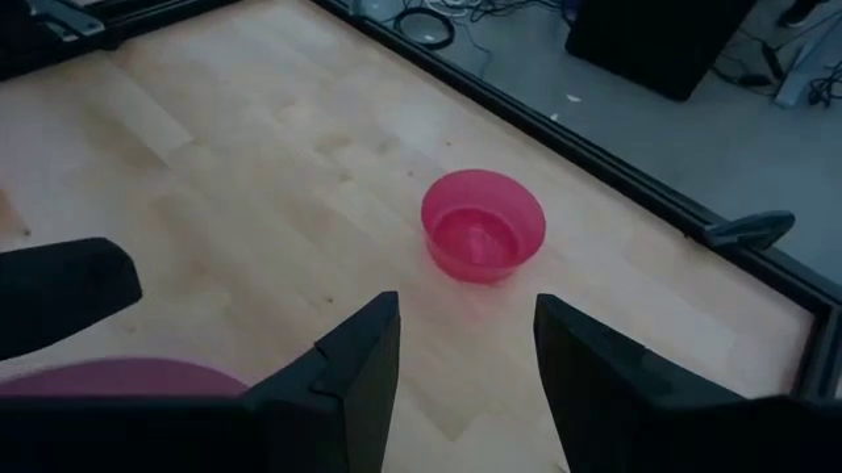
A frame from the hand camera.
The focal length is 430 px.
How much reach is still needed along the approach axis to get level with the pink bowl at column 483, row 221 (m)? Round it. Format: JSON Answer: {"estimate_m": 0.33}
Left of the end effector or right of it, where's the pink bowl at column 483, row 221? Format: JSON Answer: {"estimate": "right"}
